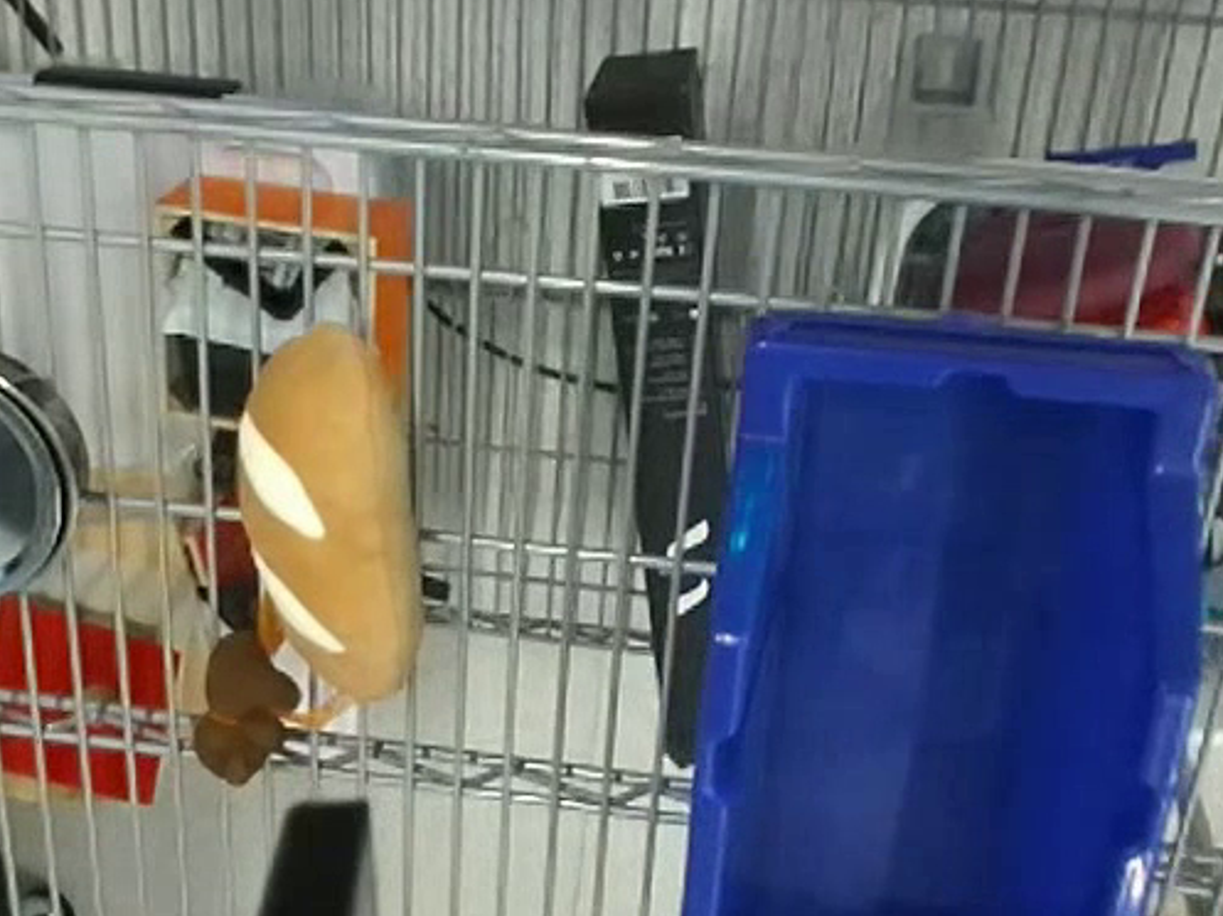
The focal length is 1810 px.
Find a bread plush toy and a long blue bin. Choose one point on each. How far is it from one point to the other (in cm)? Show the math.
Bread plush toy: pixel (323, 414), depth ≈ 60.0 cm
Long blue bin: pixel (958, 579), depth ≈ 62.6 cm
Gap across the image ≈ 22.3 cm
Depth gap = 62.6 − 60.0 = 2.6 cm
Distance = √(gap across the image² + depth gap²) = √(22.3² + 2.6²) = 22.5 cm
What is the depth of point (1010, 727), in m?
0.646
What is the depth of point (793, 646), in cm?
64.8
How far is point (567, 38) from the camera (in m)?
1.212
